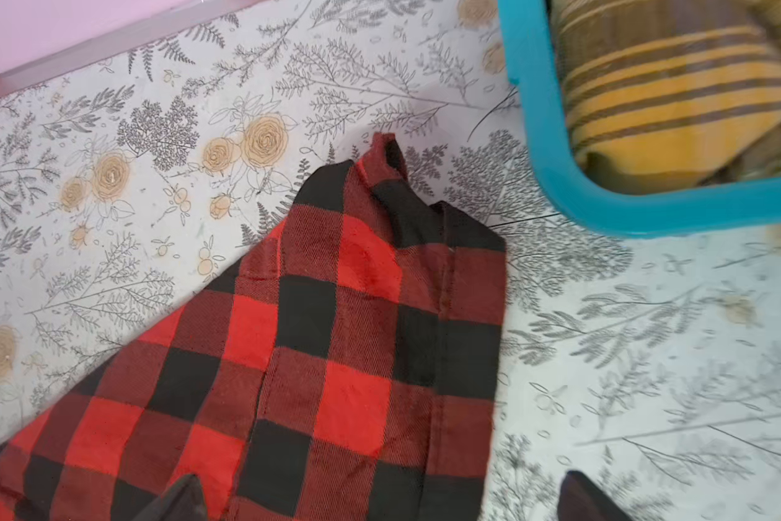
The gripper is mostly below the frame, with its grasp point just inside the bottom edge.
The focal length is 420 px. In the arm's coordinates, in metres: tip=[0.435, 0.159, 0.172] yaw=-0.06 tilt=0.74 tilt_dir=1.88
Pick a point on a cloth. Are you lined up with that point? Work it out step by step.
Cloth: at (309, 362)
Where the gripper would land, going straight down: (457, 418)
Gap right in the image: about -0.084 m
Gap up in the image: about 0.028 m
Image right, in the arm's axes = (cos(yaw), sin(yaw)) = (cos(-0.06), sin(-0.06)) = (0.998, -0.060)
Image up, in the arm's axes = (-sin(yaw), cos(yaw)) = (0.060, 0.998)
Move = gap right * image right + gap up * image up = -0.084 * (0.998, -0.060) + 0.028 * (0.060, 0.998) = (-0.082, 0.033) m
New position = tip + move = (0.435, 0.159) + (-0.082, 0.033) = (0.353, 0.192) m
Length of the move = sqrt((-0.082)^2 + 0.033^2) = 0.088 m
Lined up (within 0.02 m)? 0.088 >= 0.02, so no
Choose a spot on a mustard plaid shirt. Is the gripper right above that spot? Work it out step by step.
Mustard plaid shirt: at (681, 74)
Where the gripper would land, going straight down: (457, 418)
Gap right in the image: about 0.094 m
Gap up in the image: about 0.121 m
Image right, in the arm's axes = (cos(yaw), sin(yaw)) = (cos(-0.06), sin(-0.06)) = (0.998, -0.060)
Image up, in the arm's axes = (-sin(yaw), cos(yaw)) = (0.060, 0.998)
Move = gap right * image right + gap up * image up = 0.094 * (0.998, -0.060) + 0.121 * (0.060, 0.998) = (0.101, 0.115) m
New position = tip + move = (0.435, 0.159) + (0.101, 0.115) = (0.536, 0.274) m
Length of the move = sqrt(0.101^2 + 0.115^2) = 0.153 m
Lined up (within 0.02 m)? 0.153 >= 0.02, so no
